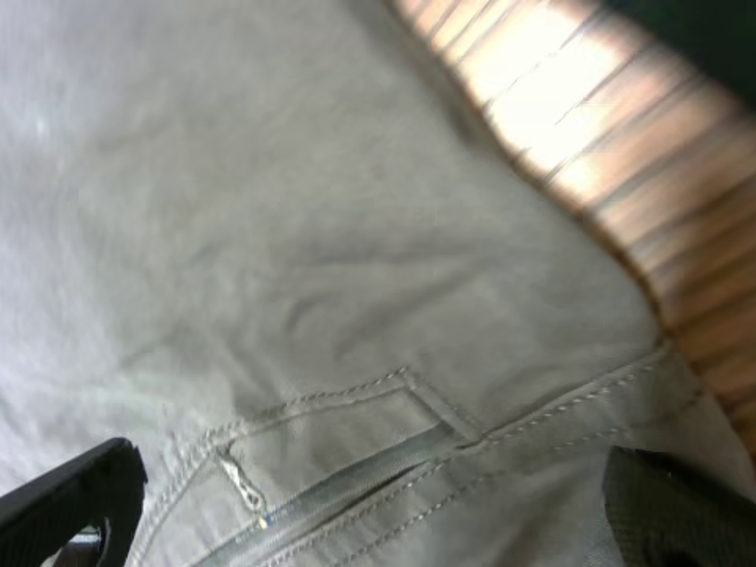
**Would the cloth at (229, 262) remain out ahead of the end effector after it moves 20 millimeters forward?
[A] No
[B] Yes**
B

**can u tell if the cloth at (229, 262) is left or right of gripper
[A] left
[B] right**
A

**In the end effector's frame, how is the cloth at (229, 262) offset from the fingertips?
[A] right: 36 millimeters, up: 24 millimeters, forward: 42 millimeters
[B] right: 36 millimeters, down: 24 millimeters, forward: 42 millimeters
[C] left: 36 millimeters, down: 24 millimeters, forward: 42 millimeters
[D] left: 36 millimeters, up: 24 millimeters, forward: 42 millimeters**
D

